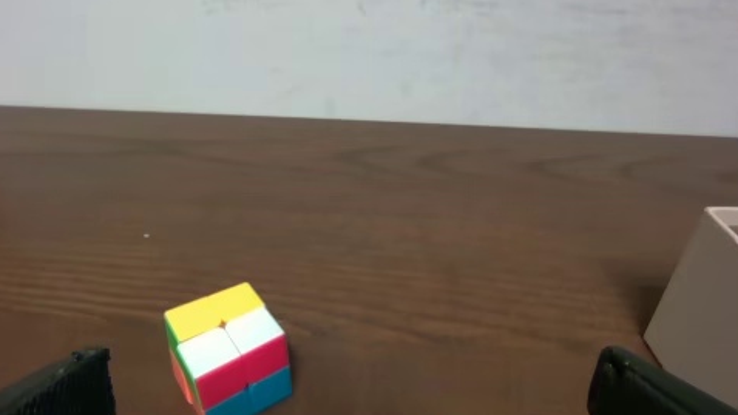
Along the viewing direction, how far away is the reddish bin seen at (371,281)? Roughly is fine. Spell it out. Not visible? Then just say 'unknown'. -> unknown
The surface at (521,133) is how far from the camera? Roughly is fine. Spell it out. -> fifty-nine centimetres
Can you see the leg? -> no
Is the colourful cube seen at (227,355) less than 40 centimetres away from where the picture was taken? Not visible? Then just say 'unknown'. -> yes
